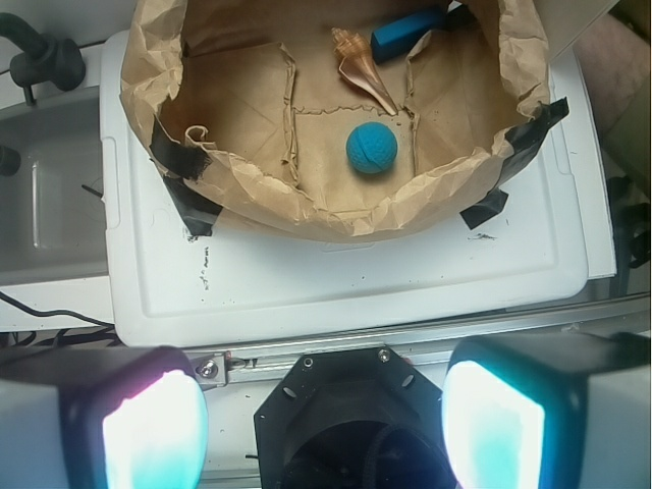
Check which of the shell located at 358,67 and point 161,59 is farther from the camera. the shell located at 358,67
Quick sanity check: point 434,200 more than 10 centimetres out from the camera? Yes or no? Yes
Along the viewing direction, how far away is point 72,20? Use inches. I'd estimate 11.0 inches.
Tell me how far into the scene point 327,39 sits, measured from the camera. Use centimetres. Roughly 29.3 centimetres.
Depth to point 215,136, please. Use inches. Around 11.4 inches.
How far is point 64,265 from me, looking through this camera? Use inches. Estimated at 11.6 inches.
